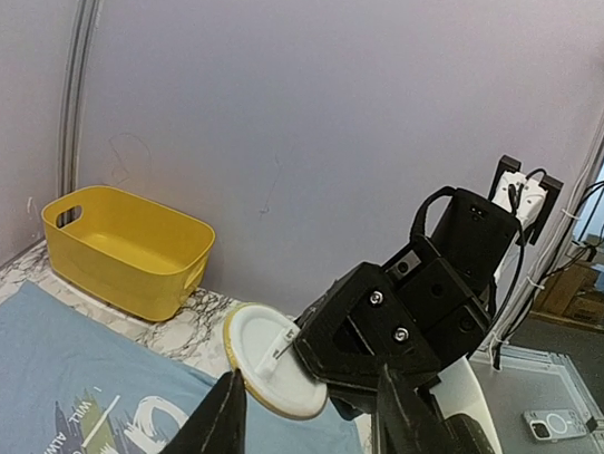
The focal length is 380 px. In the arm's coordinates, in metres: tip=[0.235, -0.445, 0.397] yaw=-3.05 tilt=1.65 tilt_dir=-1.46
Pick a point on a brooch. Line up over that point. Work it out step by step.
Brooch: pixel (269, 366)
Where the gripper would land: (302, 411)
Offset right in the picture ~ -0.011 m
Offset up in the picture ~ 0.010 m
Picture right, in the arm's axes = (cos(yaw), sin(yaw)) = (cos(-3.05), sin(-3.05)) = (-0.996, -0.091)
Picture up, in the arm's axes = (-sin(yaw), cos(yaw)) = (0.091, -0.996)
Move = offset right * picture right + offset up * picture up = -0.011 * (-0.996, -0.091) + 0.010 * (0.091, -0.996) = (0.012, -0.009) m
New position = tip + move = (0.235, -0.445) + (0.012, -0.009) = (0.247, -0.454) m
Length of the move = sqrt(0.012**2 + (-0.009)**2) = 0.015 m
Lined up already (within 0.02 m)? 0.015 < 0.02, so yes
